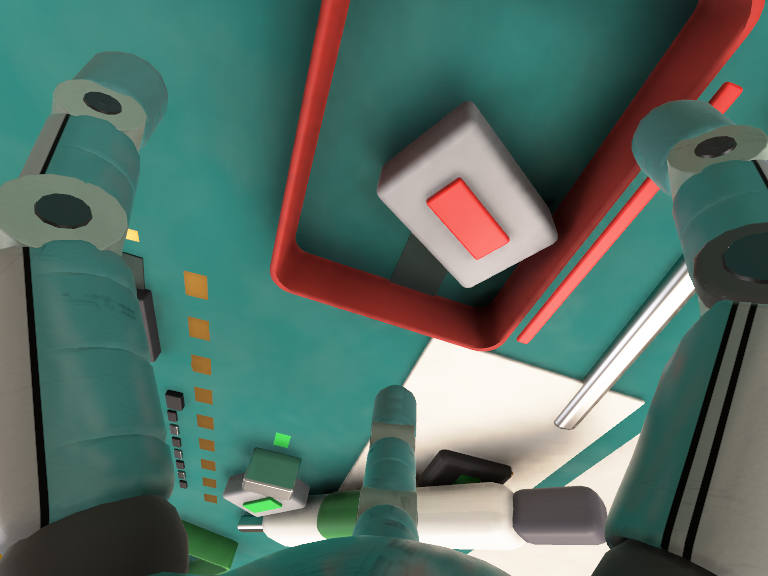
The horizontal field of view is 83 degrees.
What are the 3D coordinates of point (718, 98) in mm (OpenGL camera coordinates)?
(81, 46, -106)

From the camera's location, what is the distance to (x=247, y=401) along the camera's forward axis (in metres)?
0.275

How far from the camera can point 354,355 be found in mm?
234

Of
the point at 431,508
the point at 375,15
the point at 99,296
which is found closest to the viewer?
the point at 99,296

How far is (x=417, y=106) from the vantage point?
0.481 feet

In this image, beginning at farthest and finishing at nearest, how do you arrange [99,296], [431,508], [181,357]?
[431,508] → [181,357] → [99,296]

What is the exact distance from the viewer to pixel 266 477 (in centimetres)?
29.8

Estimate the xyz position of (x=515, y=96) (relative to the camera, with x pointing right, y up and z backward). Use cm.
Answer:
(4.2, 6.2, -14.1)

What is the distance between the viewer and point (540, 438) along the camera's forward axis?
0.261m

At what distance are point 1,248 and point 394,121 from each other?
11.7 centimetres

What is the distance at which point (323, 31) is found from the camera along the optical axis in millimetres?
114

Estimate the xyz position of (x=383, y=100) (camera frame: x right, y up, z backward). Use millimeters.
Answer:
(0, 63, -147)

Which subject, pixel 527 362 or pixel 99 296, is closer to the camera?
pixel 99 296

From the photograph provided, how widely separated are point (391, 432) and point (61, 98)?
0.136 meters

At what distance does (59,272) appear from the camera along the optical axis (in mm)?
61

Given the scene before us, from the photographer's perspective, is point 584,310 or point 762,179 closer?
point 762,179

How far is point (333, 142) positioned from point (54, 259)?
11.1 centimetres

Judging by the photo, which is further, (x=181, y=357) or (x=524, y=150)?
(x=181, y=357)

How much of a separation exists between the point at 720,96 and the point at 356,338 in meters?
0.169

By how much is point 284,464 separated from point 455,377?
0.153 metres

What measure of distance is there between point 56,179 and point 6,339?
3.0 cm

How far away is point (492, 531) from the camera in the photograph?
0.816 ft

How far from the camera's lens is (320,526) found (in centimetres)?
31.6
